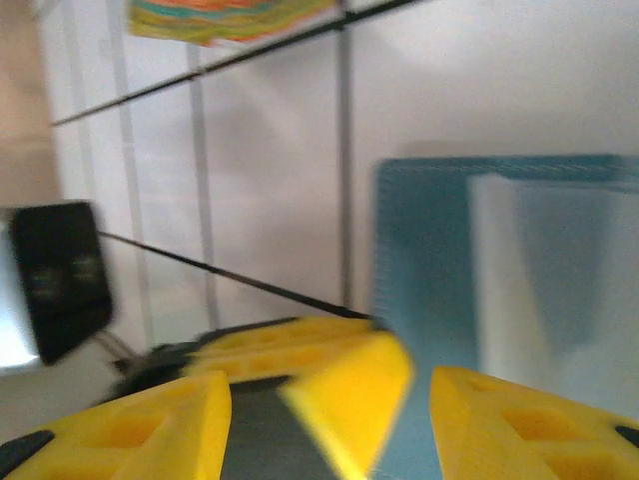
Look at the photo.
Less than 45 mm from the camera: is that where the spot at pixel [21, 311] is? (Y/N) N.
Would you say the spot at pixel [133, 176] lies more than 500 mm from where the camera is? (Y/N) N.
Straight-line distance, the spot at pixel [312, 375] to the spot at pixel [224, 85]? 139 mm.
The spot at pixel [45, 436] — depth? 64 mm.
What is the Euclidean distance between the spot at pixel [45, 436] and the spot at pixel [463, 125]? 112 mm.
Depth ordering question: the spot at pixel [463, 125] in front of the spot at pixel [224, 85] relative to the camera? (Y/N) Y.
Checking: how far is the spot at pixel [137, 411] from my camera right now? 71 mm.
